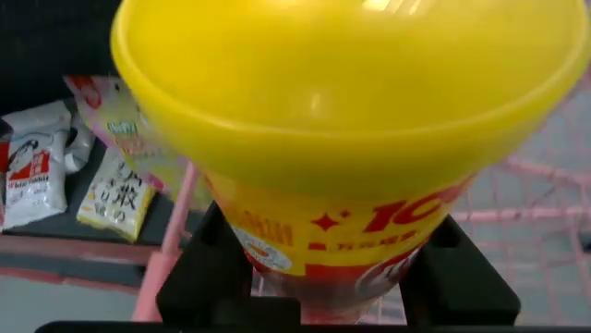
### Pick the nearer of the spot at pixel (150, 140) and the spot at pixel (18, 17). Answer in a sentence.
From the camera's viewpoint, the closer of the spot at pixel (150, 140) and the spot at pixel (18, 17) is the spot at pixel (150, 140).

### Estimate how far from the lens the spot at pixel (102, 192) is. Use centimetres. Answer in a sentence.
The spot at pixel (102, 192) has a depth from the camera of 46.5 centimeters.

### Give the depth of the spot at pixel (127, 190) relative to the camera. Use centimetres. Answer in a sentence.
From the viewpoint of this photo, the spot at pixel (127, 190) is 45.6 centimeters away.

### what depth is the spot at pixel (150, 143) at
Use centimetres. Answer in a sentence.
In camera coordinates, the spot at pixel (150, 143) has a depth of 32.1 centimeters.

